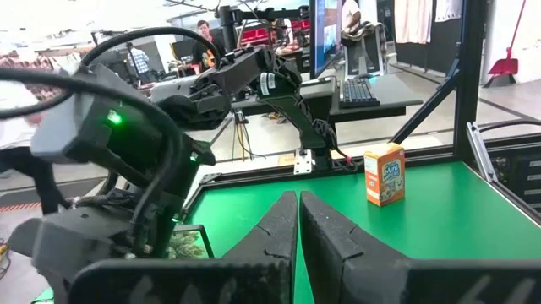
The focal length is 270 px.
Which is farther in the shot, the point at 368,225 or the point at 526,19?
the point at 526,19

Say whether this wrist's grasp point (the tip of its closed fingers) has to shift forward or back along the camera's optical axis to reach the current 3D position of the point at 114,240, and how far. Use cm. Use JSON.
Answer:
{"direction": "forward", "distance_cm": 7.5}

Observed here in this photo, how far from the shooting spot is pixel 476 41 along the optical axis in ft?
1.947

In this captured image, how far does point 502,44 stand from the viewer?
358.2 centimetres

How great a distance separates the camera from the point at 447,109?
3374 mm

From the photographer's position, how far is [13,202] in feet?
10.830

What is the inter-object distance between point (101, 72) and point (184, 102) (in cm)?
7.2

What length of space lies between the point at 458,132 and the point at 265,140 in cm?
298.2

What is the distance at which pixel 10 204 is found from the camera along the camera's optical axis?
3.238m

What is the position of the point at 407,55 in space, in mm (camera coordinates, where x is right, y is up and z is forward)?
(2641, 1949, 5322)

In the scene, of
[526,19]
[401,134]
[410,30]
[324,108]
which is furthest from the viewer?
[410,30]

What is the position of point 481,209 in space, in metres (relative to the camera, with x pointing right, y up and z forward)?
(0.413, -0.108, 0.537)

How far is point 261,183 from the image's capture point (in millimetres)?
806

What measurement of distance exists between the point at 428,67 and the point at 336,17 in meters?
4.694

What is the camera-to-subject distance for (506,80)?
12.117 ft

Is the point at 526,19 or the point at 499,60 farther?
the point at 499,60

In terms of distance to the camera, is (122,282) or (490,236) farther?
(490,236)

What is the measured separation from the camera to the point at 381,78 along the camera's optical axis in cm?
152.4

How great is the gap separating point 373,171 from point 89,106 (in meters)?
0.525

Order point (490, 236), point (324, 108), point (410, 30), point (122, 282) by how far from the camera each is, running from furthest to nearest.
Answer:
point (410, 30) > point (324, 108) > point (490, 236) > point (122, 282)

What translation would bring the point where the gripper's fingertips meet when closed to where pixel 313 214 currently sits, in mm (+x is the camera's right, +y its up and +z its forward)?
(2, 1, -27)

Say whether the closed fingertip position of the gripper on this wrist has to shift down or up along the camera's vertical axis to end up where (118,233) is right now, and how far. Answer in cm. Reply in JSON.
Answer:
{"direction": "down", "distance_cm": 3.6}

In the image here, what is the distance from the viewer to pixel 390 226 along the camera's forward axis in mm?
541

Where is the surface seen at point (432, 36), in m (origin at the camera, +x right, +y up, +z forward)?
(2.842, 2.107, 4.833)

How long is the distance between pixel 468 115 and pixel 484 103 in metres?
3.462

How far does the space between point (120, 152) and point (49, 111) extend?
5.9cm

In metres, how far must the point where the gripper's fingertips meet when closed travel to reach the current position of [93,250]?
0.149
